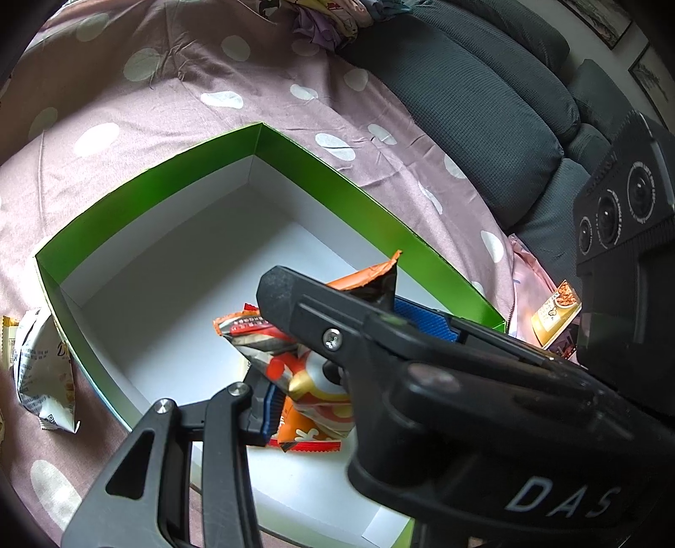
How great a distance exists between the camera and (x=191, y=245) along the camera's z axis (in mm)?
181

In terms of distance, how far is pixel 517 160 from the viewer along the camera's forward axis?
1.554 feet

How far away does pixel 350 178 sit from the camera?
32.2cm

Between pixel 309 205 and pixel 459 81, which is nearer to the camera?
pixel 309 205

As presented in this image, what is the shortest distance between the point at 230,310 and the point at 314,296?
0.410 feet

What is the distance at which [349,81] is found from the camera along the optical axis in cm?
49.0

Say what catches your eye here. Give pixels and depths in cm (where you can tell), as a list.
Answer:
- gold packet [553, 316]: 37.0 cm
- white snack bag [42, 374]
- grey sofa [484, 105]: 46.0 cm
- white floor [184, 274]: 16.8 cm
- red-edged packet [312, 447]: 13.7 cm

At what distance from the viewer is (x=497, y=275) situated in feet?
1.387

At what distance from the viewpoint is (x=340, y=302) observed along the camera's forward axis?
0.066 meters

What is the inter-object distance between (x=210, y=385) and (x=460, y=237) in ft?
1.326

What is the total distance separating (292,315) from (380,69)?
0.683 m

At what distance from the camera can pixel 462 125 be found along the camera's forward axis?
482 millimetres

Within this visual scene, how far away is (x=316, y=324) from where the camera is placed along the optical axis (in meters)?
0.065

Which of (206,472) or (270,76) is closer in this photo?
(206,472)

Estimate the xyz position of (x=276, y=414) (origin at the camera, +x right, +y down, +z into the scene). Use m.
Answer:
(-0.021, 0.047, 0.077)

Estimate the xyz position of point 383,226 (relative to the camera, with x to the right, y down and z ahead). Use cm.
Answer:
(3.4, -3.8, 19.3)

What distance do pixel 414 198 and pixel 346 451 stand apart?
350 millimetres

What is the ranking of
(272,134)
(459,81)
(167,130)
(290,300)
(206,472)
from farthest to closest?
(459,81)
(167,130)
(272,134)
(290,300)
(206,472)
